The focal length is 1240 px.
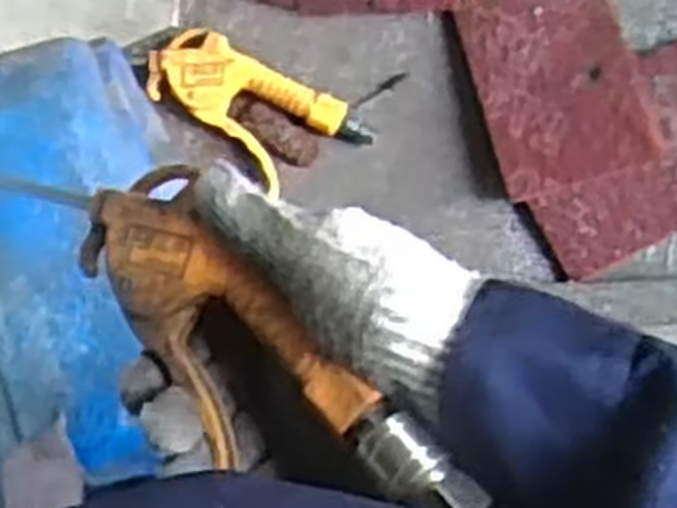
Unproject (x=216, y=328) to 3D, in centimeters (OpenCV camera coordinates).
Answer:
(-4.4, 2.6, 44.2)

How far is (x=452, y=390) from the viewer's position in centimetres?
37.7

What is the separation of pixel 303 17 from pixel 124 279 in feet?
1.542

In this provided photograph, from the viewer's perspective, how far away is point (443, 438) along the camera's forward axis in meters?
0.381

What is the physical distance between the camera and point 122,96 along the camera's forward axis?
28.65 inches

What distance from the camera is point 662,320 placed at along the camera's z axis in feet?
2.790

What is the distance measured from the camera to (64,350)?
636 mm

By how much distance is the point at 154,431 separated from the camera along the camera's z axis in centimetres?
41.2

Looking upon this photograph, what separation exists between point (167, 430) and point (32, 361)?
0.246 m

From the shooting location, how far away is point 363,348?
15.07 inches

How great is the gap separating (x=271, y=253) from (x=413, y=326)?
5.5 centimetres

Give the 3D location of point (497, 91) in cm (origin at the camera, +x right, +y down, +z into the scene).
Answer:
(10.6, -11.2, 86.1)

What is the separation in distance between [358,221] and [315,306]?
0.032 meters

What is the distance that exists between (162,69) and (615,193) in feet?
1.050

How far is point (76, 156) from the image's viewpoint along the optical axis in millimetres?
640

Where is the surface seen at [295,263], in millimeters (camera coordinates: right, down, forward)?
(-14, 3, 395)

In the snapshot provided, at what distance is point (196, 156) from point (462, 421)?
1.762 feet

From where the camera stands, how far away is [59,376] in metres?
0.635
